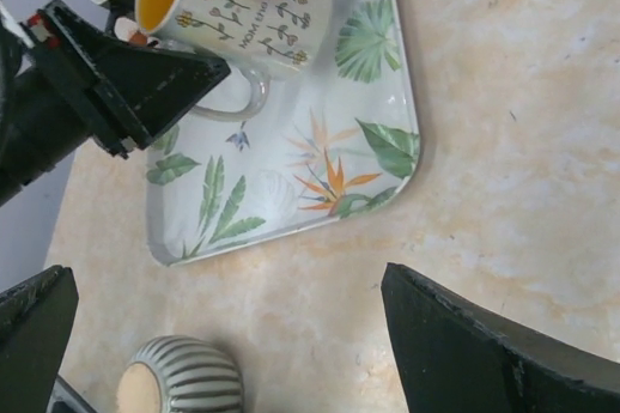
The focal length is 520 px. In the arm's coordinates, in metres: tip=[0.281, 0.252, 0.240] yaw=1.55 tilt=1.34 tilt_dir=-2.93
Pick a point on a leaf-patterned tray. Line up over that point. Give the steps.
Leaf-patterned tray: at (261, 178)
Spot straight below the gripper: (502, 340)
Error right in the image: about -0.175 m
Error up in the image: about 0.152 m
Image right, in the arm's axes = (cos(yaw), sin(yaw)) = (cos(1.55), sin(1.55)) = (0.021, 1.000)
Image up, in the arm's axes = (-sin(yaw), cos(yaw)) = (-1.000, 0.021)
Move = error right * image right + error up * image up = -0.175 * (0.021, 1.000) + 0.152 * (-1.000, 0.021) = (-0.156, -0.172) m
Goal = tip + move = (0.281, 0.252) + (-0.156, -0.172) = (0.125, 0.080) m
Length of the move = sqrt((-0.156)^2 + (-0.172)^2) = 0.232 m
Lined up already (within 0.02 m)? 0.232 >= 0.02, so no
